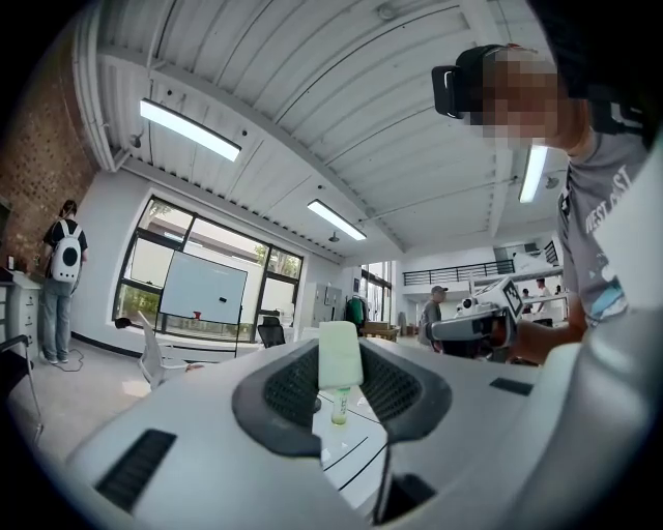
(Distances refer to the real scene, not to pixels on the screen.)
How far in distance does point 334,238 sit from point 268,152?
1727 mm

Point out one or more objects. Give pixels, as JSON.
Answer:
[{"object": "pale food bar", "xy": [341, 353]}]

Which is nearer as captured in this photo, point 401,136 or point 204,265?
point 401,136

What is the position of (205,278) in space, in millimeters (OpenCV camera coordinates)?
(-1927, 233, 1969)

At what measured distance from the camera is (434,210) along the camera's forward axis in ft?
7.44

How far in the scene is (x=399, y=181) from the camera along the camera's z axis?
6.064 ft

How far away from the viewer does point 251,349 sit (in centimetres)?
256.2

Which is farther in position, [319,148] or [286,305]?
[286,305]

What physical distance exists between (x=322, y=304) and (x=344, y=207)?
220.2 cm

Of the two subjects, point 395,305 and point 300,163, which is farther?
point 395,305

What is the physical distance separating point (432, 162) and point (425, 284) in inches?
237.45

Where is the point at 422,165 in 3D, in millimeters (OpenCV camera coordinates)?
(1051, -1172, 1528)

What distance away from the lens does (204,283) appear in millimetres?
1945

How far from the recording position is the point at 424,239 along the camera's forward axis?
3224 mm

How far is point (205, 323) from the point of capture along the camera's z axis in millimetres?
2380

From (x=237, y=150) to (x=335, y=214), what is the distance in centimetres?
140.5

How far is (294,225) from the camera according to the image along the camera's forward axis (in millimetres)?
3289

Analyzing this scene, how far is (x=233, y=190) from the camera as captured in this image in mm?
2256
